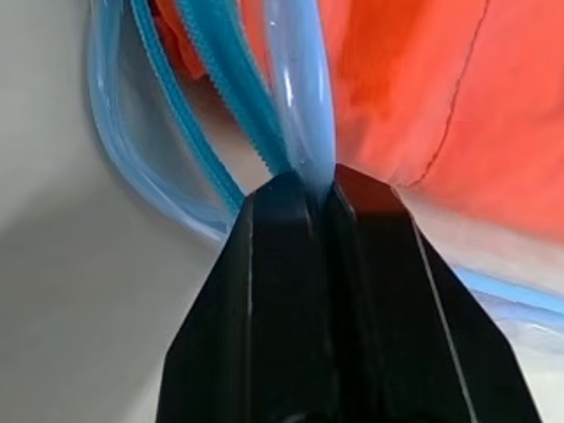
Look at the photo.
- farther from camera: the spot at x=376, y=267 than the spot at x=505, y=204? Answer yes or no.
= No
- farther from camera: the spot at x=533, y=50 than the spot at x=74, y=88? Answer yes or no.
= Yes
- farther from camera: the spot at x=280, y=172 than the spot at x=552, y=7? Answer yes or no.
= No
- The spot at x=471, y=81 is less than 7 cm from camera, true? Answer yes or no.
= No
